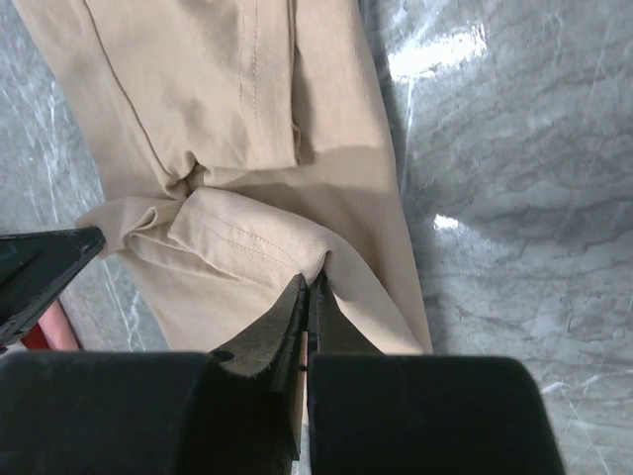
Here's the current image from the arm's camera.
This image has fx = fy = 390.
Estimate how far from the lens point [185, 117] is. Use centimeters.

Close to 20.2 centimeters.

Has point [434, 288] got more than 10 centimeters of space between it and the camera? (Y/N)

Y

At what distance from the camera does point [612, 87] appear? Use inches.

Around 4.6 inches.

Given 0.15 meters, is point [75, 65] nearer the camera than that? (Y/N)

N

